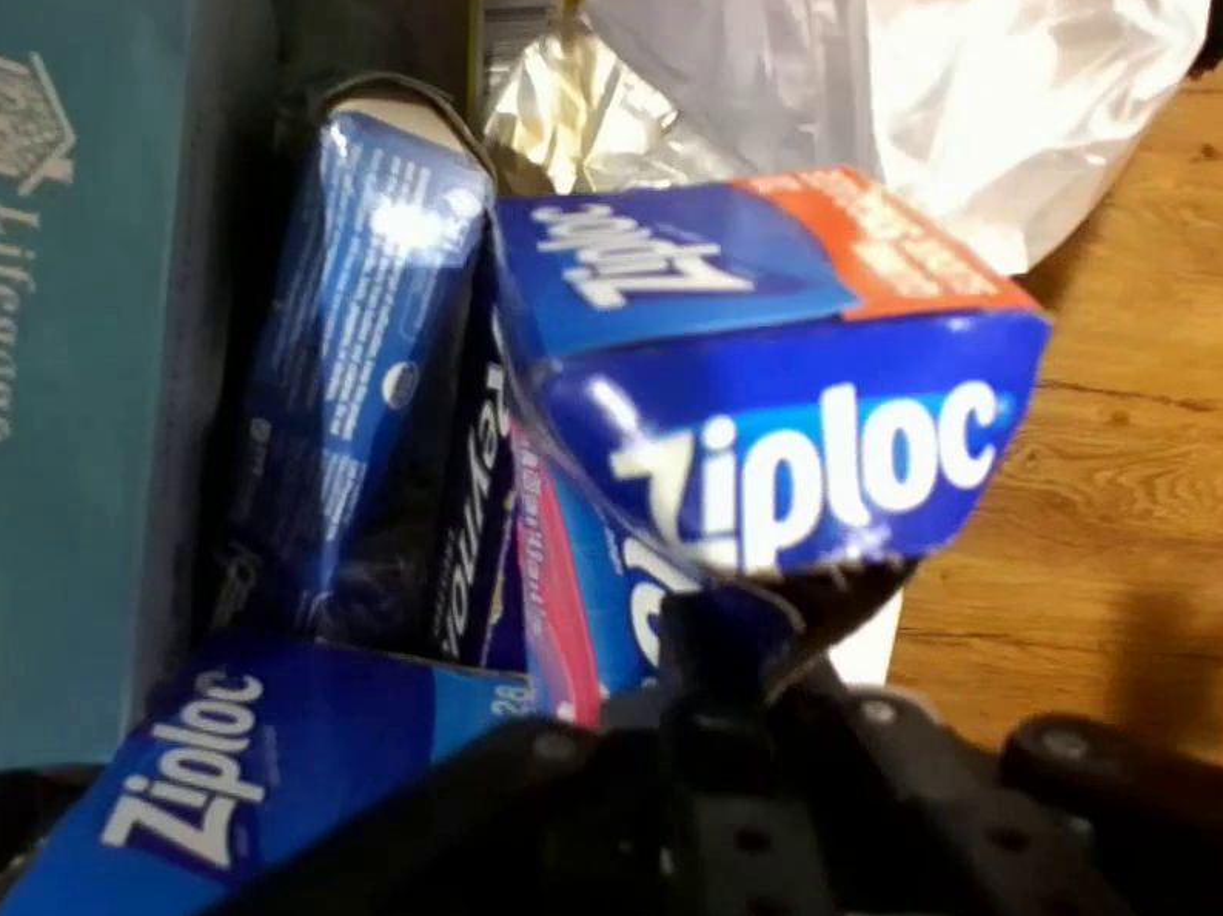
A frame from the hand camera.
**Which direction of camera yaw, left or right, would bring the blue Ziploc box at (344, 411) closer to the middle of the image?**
Left.

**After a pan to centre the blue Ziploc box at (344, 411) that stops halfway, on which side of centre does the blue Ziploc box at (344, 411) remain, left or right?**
Left.

